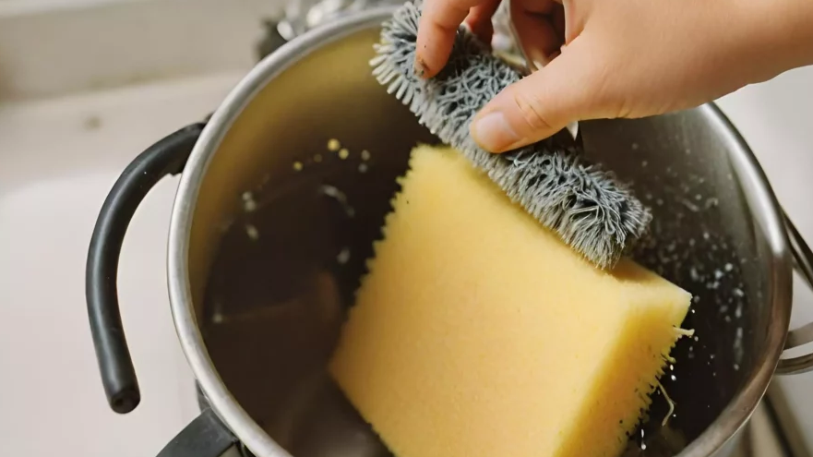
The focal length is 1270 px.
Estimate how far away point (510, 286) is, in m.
0.449
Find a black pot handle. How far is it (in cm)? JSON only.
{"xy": [109, 259], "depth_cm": 41.2}
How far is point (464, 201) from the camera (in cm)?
46.3
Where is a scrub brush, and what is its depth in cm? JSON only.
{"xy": [520, 169], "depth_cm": 42.8}
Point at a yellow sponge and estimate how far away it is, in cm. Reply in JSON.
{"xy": [497, 348], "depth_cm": 45.1}
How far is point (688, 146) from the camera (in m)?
0.480
